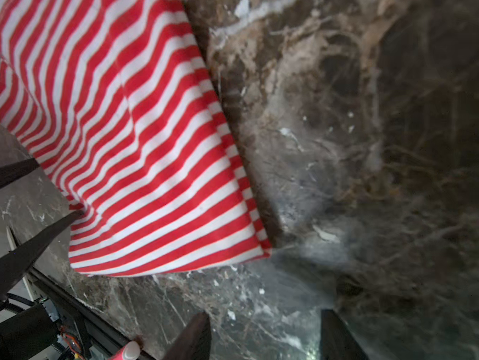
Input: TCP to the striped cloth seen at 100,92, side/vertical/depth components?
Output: 88mm to the left, 72mm up and 78mm forward
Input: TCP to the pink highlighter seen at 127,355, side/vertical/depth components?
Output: 126mm to the left, 141mm down and 71mm forward
